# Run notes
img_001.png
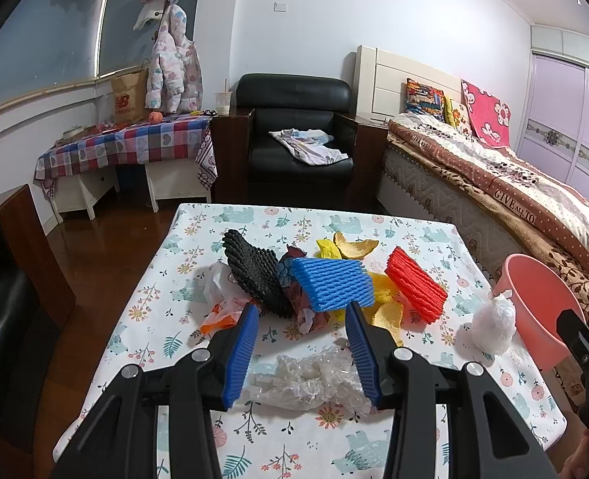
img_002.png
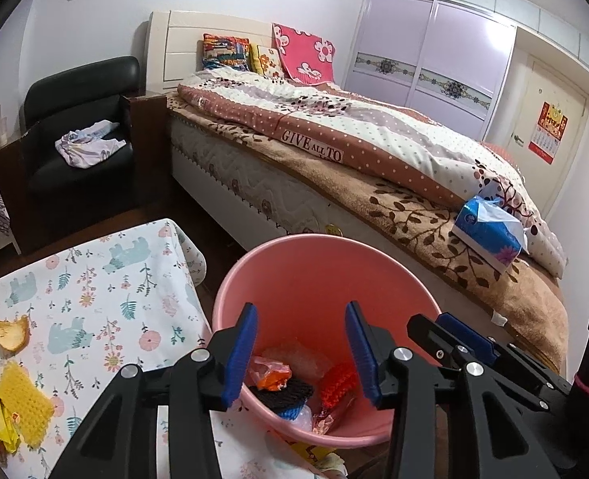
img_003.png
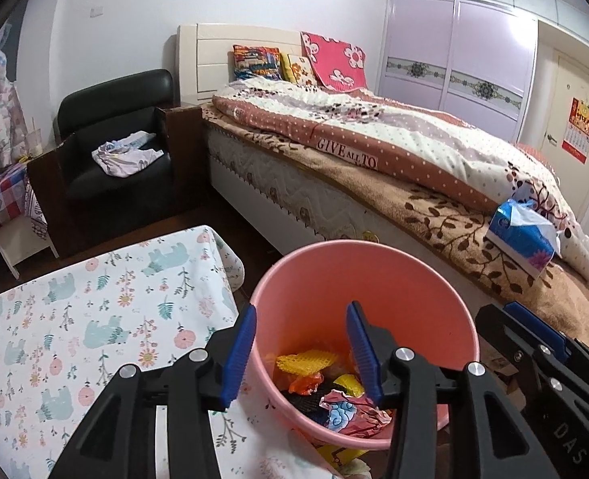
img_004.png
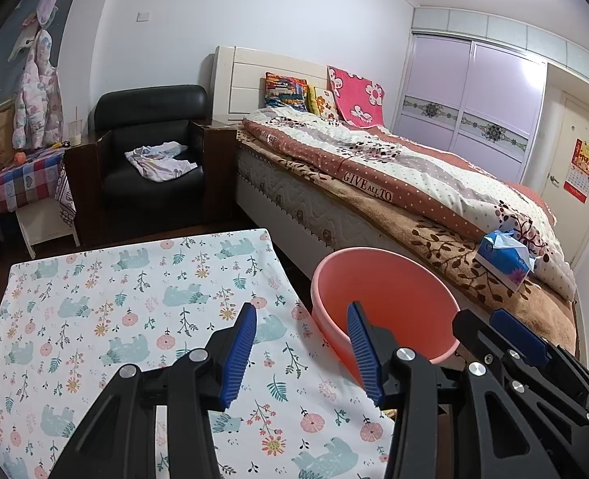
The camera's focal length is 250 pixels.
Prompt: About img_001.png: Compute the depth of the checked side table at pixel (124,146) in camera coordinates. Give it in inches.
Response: 41.0 inches

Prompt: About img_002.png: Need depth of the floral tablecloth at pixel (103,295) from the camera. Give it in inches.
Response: 8.0 inches

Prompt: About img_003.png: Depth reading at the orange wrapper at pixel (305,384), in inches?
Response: 11.7 inches

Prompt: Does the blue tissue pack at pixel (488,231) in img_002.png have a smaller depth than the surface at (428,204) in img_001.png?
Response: Yep

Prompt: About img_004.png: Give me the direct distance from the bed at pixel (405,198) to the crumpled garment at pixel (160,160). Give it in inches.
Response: 44.8 inches

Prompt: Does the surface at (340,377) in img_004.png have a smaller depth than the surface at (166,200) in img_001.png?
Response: Yep

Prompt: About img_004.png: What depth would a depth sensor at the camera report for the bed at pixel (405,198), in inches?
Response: 24.2 inches

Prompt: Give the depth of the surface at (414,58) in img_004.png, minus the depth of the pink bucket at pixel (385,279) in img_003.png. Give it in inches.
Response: 78.4 inches

